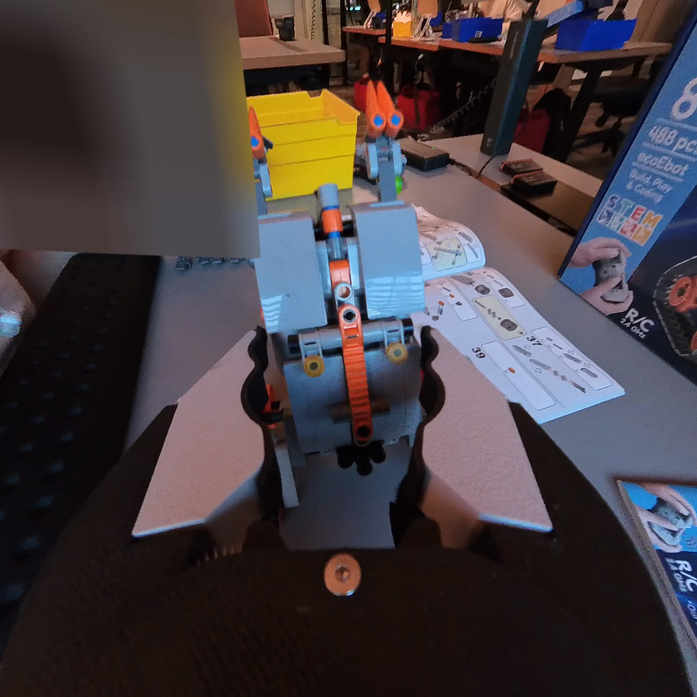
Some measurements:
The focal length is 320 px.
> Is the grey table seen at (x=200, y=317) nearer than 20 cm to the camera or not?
No.
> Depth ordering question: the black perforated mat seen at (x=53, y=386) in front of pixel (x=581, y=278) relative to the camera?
Yes.
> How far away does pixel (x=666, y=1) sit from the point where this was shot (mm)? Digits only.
4408
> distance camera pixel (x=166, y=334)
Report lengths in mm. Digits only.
301
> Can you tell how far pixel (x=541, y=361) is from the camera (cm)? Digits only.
26.1
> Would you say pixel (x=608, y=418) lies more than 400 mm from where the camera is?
No.
